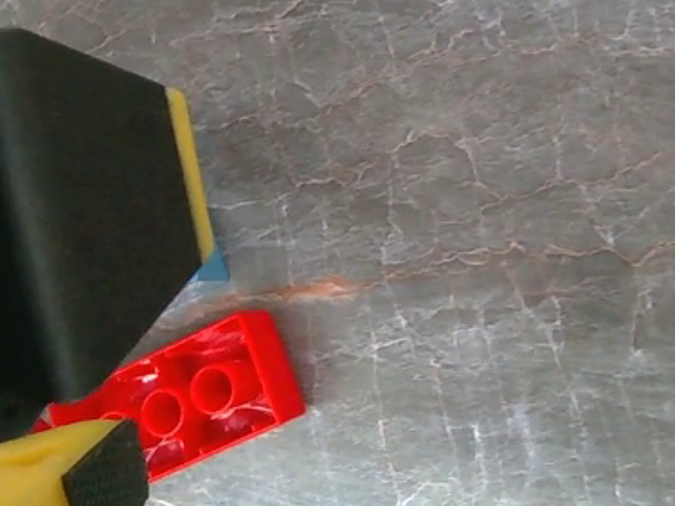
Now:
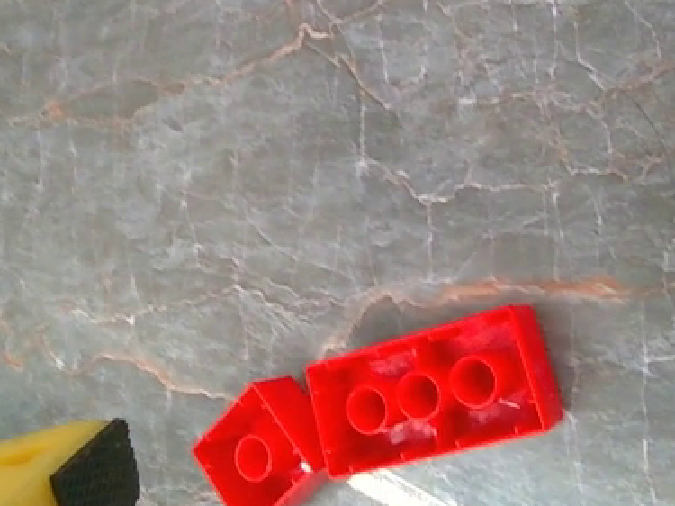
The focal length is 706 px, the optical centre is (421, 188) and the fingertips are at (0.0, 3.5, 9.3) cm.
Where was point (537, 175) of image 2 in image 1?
[267, 190]
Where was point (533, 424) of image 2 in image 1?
[270, 420]
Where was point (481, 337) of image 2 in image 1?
[217, 347]
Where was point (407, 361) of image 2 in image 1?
[152, 381]
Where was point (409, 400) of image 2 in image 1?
[154, 418]
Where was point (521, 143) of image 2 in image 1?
[250, 162]
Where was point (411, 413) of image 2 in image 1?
[156, 430]
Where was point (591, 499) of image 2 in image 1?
[339, 484]
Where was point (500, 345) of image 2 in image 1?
[234, 351]
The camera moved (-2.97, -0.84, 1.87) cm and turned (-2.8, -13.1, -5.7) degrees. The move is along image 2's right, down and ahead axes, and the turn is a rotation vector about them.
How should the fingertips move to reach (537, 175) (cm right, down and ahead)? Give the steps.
Match in image 1: (267, 190)
Lens distortion: small
Corrected for the turn = (267, 190) rotated by (2.8, 13.1, 5.7) degrees = (433, 149)
Disparity in x = 433 − 537 = -104 px
Pixels from centre = 433 − 421 = 12 px
Depth = (focal length × move right − pixels from centre × move ahead) ÷ disparity = (706 × (-2.97) − 12 × 1.87) ÷ (-104) = (-2096.82 − 22.44) ÷ (-104) = -2119.26 ÷ (-104) = 20.4 cm
Right of the camera = (x − centre x) × depth ÷ focal length = (537 − 421) × 20.4 ÷ 706 = 3.4 cm
Down from the camera = (y − centre y) × depth ÷ focal length = (175 − 188) × 20.4 ÷ 706 = -0.4 cm
From the fingertips = (right, down, depth) − fingertips = (3.4, -0.4, 20.4) − (0.0, 3.5, 9.3) = (3.4, -3.9, 11.1) cm
Between the fingers? no
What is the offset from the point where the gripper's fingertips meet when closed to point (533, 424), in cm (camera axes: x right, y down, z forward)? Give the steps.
Match in image 1: (270, 420)
Lens distortion: small
Corrected for the turn = (270, 420) rotated by (2.8, 13.1, 5.7) degrees = (415, 369)
Disparity in x = 415 − 533 = -118 px
Pixels from centre = 415 − 421 = -6 px
Depth = (focal length × move right − pixels from centre × move ahead) ÷ disparity = (706 × (-2.97) − (-6) × 1.87) ÷ (-118) = (-2096.82 − (-11.22)) ÷ (-118) = -2085.6 ÷ (-118) = 17.7 cm
Right of the camera = (x − centre x) × depth ÷ focal length = (533 − 421) × 17.7 ÷ 706 = 2.8 cm
Down from the camera = (y − centre y) × depth ÷ focal length = (424 − 188) × 17.7 ÷ 706 = 5.9 cm
From the fingertips = (right, down, depth) − fingertips = (2.8, 5.9, 17.7) − (0.0, 3.5, 9.3) = (2.8, 2.4, 8.4) cm
Between the fingers? no
